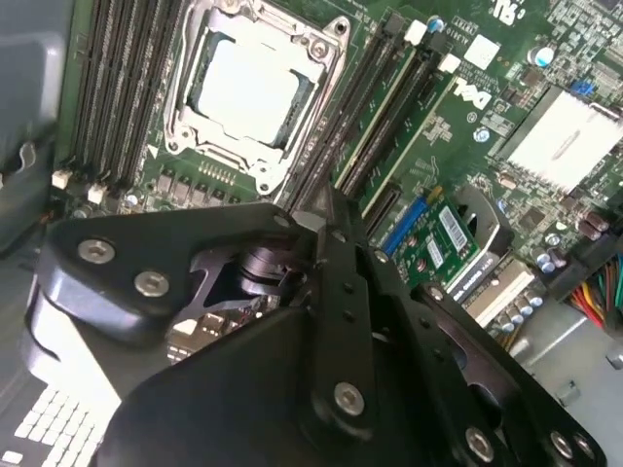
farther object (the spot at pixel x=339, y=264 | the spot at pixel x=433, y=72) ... the spot at pixel x=433, y=72
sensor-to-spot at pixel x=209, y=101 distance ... 20 centimetres
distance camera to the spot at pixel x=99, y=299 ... 7 centimetres
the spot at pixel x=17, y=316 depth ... 20 centimetres
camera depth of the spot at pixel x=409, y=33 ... 17 centimetres
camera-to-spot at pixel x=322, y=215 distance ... 15 centimetres
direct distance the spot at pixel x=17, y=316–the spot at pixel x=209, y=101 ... 15 centimetres
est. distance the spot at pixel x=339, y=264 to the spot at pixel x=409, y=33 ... 12 centimetres
